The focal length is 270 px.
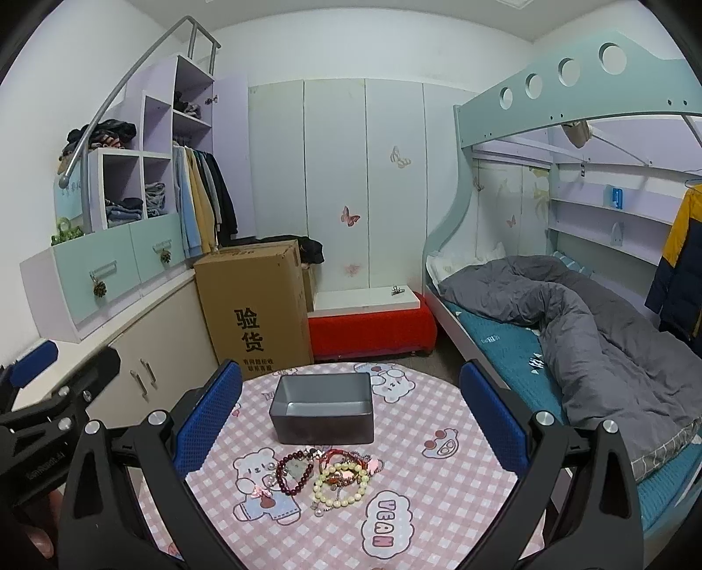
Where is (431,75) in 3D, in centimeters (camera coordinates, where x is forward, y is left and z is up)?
(140.6, -57.1, 147.4)

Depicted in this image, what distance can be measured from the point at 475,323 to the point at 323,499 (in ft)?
3.762

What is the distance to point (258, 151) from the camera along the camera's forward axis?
152.8 cm

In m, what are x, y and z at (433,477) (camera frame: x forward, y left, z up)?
(0.280, -0.109, -0.252)

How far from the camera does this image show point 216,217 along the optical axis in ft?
4.358

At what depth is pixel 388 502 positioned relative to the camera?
0.828 ft

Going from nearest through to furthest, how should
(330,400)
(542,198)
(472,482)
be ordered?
1. (472,482)
2. (330,400)
3. (542,198)

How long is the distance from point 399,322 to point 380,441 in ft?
4.084

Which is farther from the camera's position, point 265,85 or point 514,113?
point 265,85

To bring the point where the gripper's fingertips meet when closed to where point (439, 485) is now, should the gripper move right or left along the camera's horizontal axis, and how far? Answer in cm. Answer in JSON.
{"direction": "right", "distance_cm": 11.4}

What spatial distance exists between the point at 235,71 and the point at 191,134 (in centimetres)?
56.0

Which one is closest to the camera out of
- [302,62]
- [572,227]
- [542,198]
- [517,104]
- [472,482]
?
[472,482]

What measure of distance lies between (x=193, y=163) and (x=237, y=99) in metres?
0.623

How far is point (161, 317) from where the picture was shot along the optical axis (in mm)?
820

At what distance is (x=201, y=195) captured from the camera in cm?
116.0

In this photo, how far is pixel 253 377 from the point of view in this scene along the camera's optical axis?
1.234 metres

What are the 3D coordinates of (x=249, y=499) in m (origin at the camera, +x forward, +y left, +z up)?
(0.252, 0.131, -0.278)

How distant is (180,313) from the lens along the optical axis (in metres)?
0.947

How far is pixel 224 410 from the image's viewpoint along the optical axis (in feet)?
0.295

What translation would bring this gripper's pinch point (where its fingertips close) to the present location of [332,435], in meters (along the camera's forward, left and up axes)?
(0.213, 0.026, -0.175)

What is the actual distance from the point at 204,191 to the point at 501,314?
160.4 cm

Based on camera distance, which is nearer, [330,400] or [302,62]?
[330,400]

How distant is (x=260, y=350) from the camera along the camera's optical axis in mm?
1189

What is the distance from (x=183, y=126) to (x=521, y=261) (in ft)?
7.298

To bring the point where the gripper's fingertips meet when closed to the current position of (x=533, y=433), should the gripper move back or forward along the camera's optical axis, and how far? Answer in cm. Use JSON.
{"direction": "back", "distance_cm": 7.2}

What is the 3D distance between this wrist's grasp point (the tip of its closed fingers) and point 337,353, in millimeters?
1539
